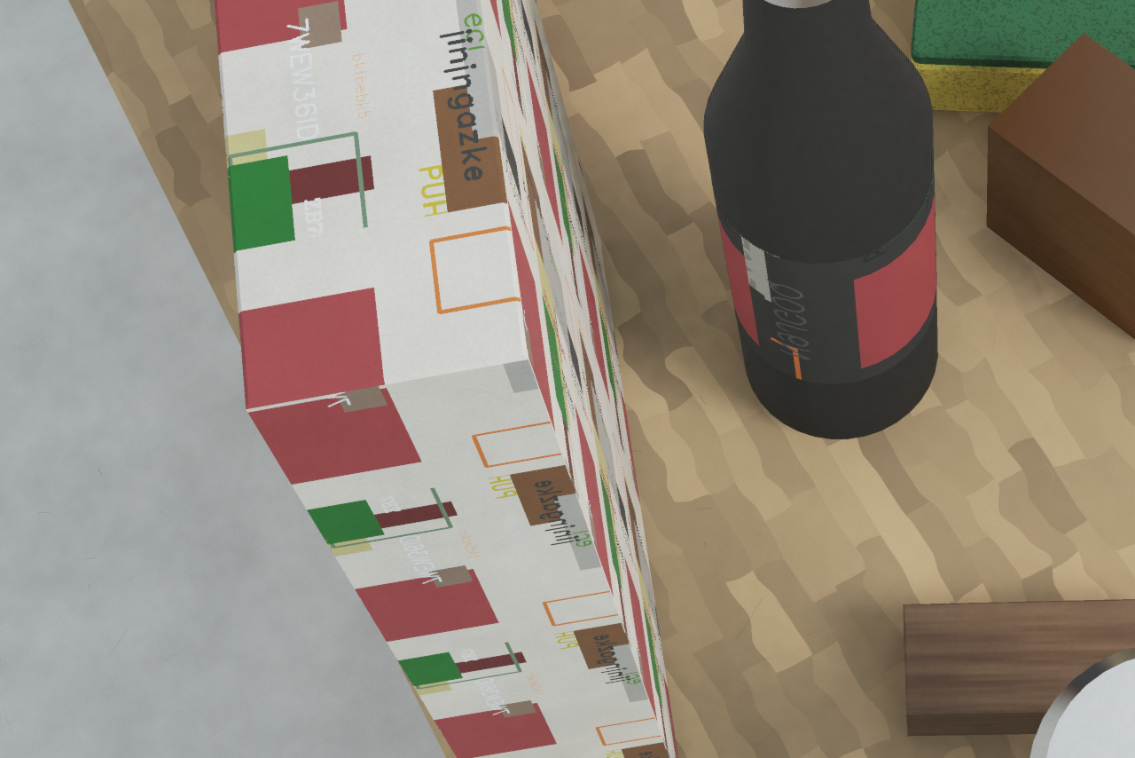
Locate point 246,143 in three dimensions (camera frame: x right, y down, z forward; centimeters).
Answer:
(-6.3, -4.6, 50.1)

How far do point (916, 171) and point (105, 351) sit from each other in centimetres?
96.5

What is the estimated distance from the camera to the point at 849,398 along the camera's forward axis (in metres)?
0.76

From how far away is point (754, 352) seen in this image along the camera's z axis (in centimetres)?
75.6

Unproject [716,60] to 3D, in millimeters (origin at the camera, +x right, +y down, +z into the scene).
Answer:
(49, -105, 845)

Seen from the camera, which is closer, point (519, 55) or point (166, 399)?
point (519, 55)

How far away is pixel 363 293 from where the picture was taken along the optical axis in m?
0.48

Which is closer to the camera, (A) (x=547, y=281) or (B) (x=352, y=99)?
(B) (x=352, y=99)

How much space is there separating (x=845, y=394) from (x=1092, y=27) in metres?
0.14

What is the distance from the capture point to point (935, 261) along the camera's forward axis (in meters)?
0.73

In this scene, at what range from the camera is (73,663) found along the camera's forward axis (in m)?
1.47

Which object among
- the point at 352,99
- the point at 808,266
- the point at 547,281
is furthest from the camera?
the point at 808,266

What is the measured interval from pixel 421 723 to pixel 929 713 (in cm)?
73.2

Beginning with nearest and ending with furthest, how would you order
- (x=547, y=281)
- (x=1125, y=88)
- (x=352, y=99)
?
(x=352, y=99)
(x=547, y=281)
(x=1125, y=88)

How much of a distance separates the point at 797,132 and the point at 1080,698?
0.509 feet

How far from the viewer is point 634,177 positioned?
0.83 meters

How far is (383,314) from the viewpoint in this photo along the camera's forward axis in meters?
0.48

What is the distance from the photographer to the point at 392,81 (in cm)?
50.2

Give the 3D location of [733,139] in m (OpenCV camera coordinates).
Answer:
(0.042, -0.061, 0.654)

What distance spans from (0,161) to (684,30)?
0.87 meters

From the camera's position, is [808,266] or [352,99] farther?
[808,266]

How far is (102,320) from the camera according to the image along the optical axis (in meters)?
1.56

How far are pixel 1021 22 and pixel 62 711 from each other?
84.1 centimetres
